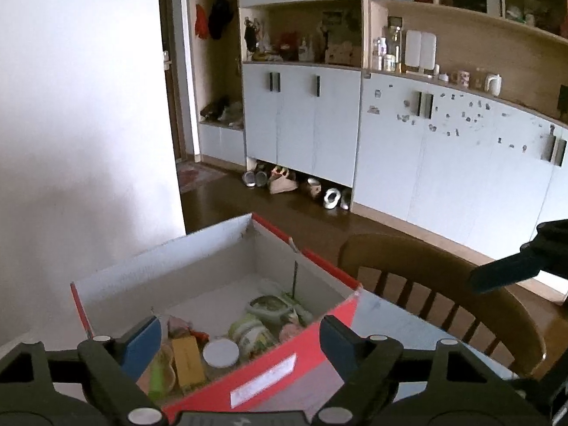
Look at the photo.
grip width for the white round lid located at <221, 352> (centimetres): 3.8
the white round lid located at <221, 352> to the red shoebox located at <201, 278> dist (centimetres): 17.3
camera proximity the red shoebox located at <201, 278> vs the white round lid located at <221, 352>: white round lid
